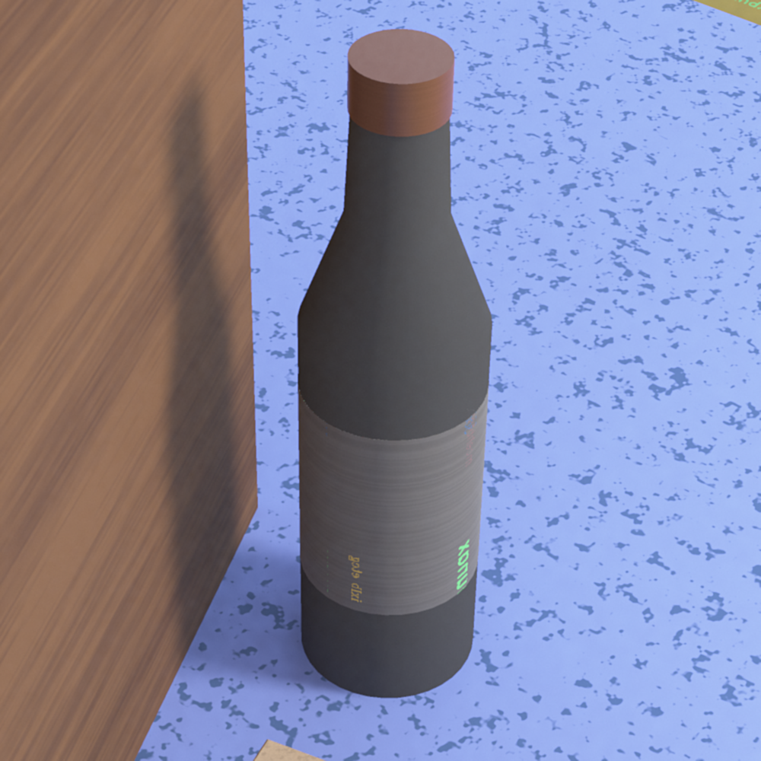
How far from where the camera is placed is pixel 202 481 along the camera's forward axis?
0.706m

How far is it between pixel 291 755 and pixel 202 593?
89mm

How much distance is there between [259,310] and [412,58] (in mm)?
302

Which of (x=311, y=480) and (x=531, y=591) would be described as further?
(x=531, y=591)

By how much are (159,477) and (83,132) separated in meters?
0.151

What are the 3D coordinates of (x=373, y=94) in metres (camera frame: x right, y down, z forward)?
(-0.002, -0.079, 0.581)

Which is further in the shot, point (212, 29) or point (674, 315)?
point (674, 315)

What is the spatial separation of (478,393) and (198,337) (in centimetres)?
9.3

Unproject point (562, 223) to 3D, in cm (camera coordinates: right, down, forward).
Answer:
(8.0, -6.9, 92.9)

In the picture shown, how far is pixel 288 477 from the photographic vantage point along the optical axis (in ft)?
2.614

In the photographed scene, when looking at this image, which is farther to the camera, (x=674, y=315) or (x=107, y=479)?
(x=674, y=315)

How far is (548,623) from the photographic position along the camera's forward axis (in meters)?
0.740

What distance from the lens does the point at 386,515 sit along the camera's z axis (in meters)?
0.658

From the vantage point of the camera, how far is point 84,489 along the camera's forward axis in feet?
1.939

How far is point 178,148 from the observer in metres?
0.616

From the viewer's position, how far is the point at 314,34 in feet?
3.452

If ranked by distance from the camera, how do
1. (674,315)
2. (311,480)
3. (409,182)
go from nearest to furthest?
1. (409,182)
2. (311,480)
3. (674,315)

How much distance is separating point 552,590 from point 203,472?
137mm

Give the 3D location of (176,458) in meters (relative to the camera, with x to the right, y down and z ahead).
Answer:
(-0.065, 0.025, 0.672)

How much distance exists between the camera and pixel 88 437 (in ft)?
1.925

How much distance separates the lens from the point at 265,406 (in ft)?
2.719

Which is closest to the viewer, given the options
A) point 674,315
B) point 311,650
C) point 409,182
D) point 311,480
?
point 409,182

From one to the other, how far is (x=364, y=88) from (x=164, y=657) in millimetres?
220
